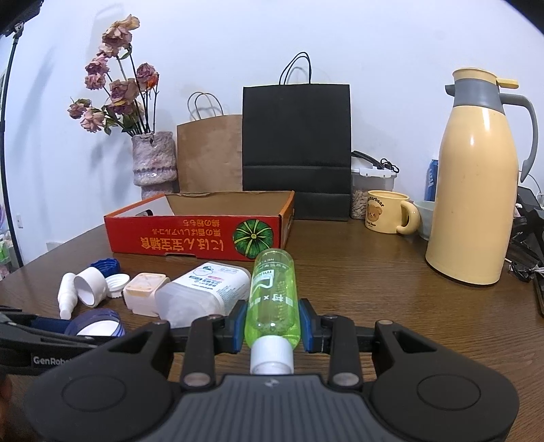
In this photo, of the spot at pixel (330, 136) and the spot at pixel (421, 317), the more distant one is the spot at pixel (330, 136).
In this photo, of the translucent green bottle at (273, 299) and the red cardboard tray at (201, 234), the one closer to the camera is the translucent green bottle.
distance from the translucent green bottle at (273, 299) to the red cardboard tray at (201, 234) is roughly 264 mm
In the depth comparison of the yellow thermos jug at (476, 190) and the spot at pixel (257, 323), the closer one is the spot at pixel (257, 323).
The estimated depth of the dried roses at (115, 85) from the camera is 440 mm.
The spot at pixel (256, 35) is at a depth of 538 mm.
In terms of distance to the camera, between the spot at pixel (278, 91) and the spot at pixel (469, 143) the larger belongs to the spot at pixel (278, 91).
